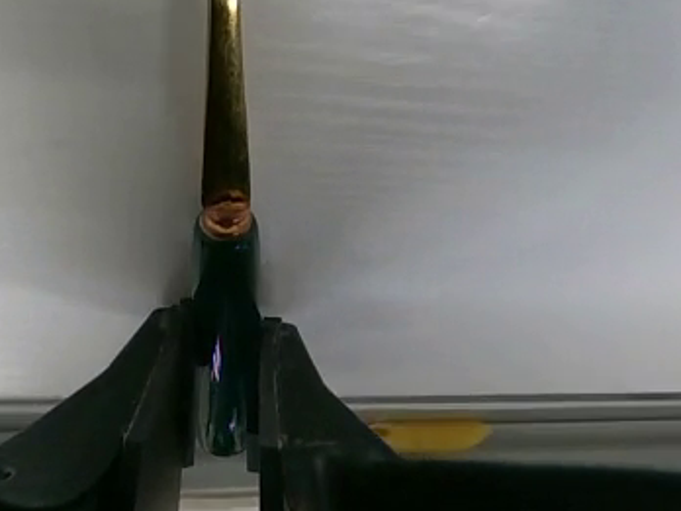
<question>Give me the depth of point column 642, row 165. (Unit: centimeters) Reply in plain English.</question>
<answer>Roughly 14.4 cm from the viewpoint.</answer>
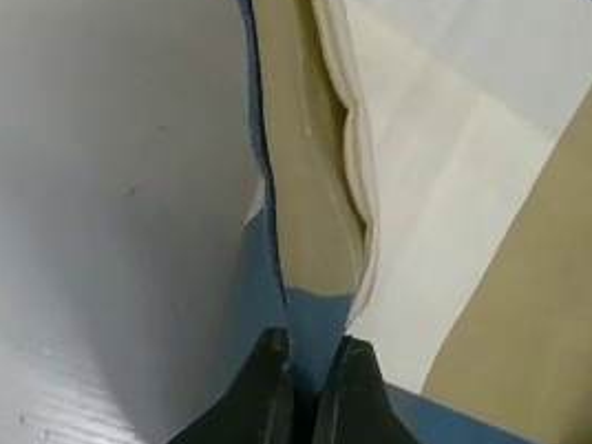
<question>Give me the depth of point column 43, row 376. (Unit: centimeters) Reply in plain English.</question>
<answer>Roughly 33.4 cm from the viewpoint.</answer>
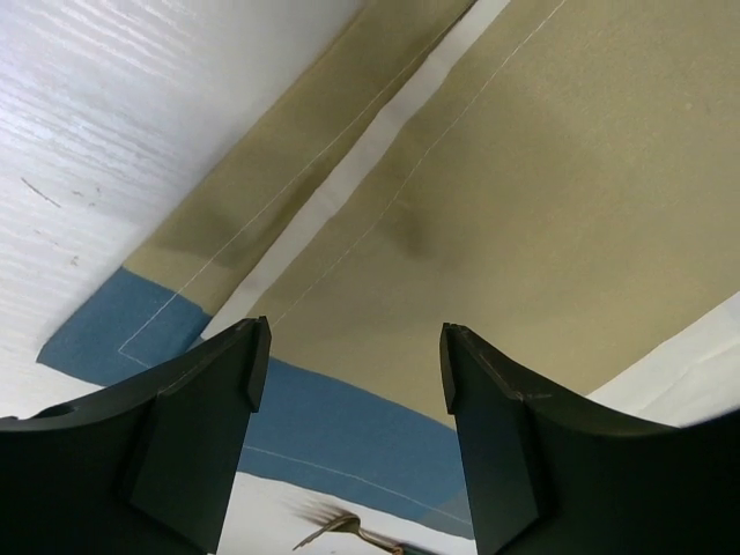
<question>Give me the depth of point column 367, row 412. (Unit: centimeters) Reply in plain English.</question>
<answer>Roughly 22.3 cm from the viewpoint.</answer>
